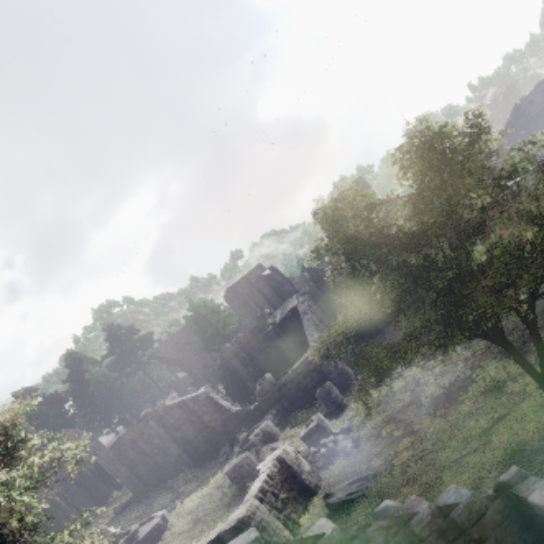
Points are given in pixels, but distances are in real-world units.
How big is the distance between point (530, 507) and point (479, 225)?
686 cm

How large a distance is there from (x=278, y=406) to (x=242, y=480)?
904cm

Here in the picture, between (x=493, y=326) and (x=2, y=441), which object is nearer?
(x=2, y=441)

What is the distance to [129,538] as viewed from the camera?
2918 cm

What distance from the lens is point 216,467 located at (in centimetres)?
3600

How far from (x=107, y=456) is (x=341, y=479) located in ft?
88.6

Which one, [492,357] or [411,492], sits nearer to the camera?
[411,492]

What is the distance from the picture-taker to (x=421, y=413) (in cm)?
2230

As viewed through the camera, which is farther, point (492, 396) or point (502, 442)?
point (492, 396)

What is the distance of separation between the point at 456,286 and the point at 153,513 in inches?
1145

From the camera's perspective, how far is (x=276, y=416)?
35991mm

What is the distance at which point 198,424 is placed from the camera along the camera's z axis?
40.5 metres

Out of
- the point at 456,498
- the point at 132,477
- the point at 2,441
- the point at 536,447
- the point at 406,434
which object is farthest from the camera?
the point at 132,477

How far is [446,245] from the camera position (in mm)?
13217

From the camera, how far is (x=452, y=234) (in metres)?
13.0

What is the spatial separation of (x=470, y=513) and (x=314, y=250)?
984 cm

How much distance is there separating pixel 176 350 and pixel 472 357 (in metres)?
48.9

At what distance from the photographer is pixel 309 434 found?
27.2 meters

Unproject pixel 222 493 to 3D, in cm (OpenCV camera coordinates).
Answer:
(-290, 1315, 2996)

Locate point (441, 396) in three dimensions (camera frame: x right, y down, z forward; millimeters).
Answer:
(7598, 5596, 22201)

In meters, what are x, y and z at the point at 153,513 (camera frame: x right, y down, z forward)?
(-7.95, 16.41, 34.72)

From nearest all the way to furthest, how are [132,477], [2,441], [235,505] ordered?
[2,441]
[235,505]
[132,477]

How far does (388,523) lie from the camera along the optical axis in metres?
8.93
